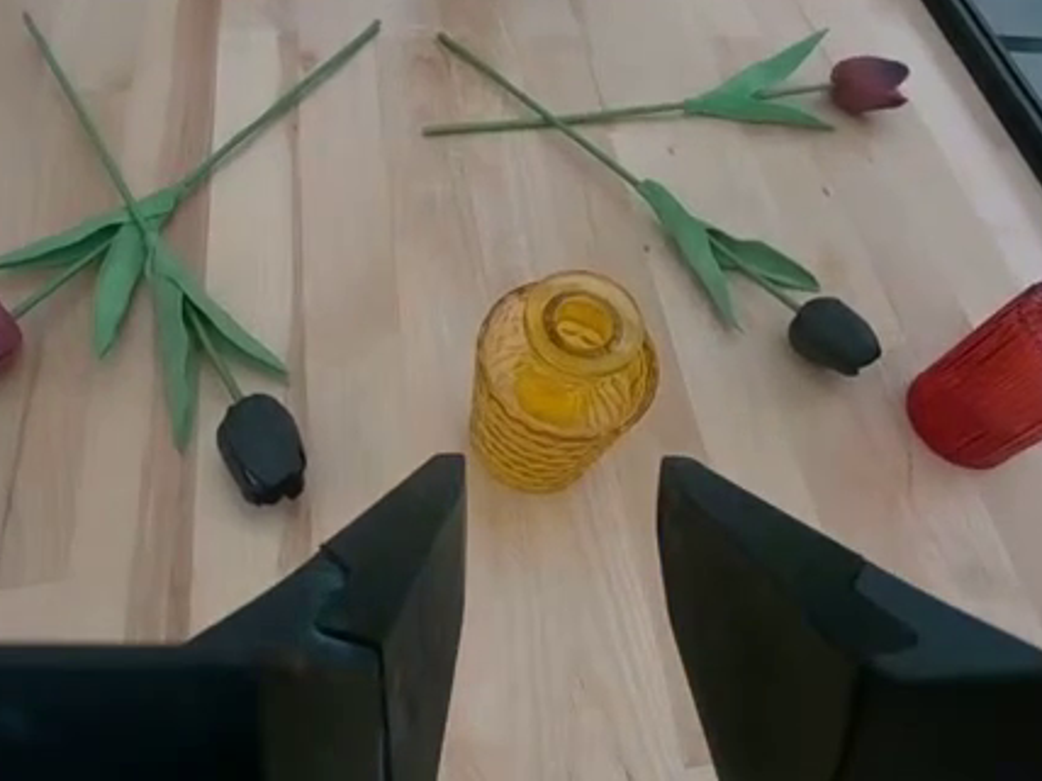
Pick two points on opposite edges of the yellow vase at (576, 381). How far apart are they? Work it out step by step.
True size ≈ 6.9 cm
Edges: (475, 381), (656, 381)
Size in the image = 656 - 475 = 181 px
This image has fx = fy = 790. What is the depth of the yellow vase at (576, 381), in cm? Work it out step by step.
Depth = focal length * true size / size in the image = 790 * 6.9 / 181 = 30.1 cm
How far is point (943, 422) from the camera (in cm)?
39.7
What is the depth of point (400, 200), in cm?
43.4
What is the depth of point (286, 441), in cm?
32.4
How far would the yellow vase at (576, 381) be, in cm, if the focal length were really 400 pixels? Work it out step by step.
Depth = focal length * true size / size in the image = 400 * 6.9 / 181 = 15.2 cm
